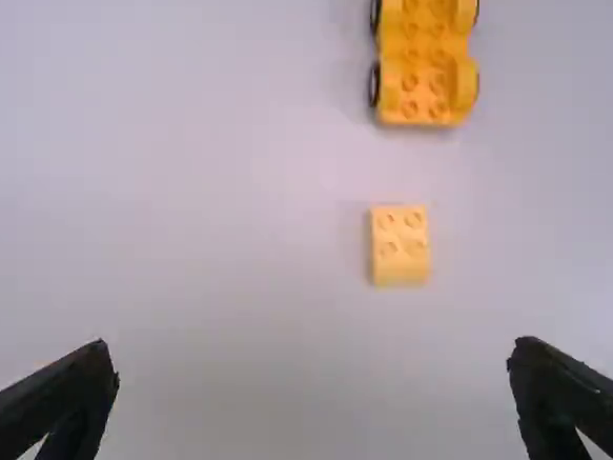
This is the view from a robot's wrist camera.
the pale yellow plastic block @ (400,234) left-right relation to gripper = Right.
measured depth of the pale yellow plastic block @ (400,234) = 243 mm.
